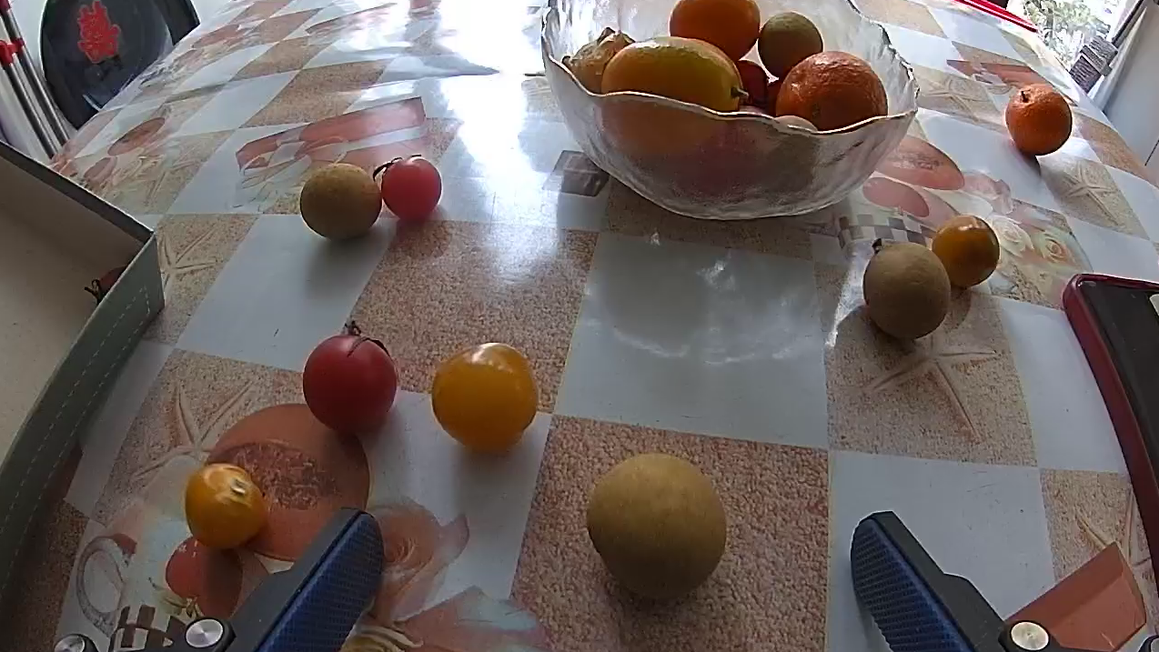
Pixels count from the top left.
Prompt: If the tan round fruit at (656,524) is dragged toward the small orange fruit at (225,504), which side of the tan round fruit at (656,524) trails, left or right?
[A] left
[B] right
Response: B

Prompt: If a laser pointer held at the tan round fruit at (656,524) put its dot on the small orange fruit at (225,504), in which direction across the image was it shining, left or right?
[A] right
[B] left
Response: B

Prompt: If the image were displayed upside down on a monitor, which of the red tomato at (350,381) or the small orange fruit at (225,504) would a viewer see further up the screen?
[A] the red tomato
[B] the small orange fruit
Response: B

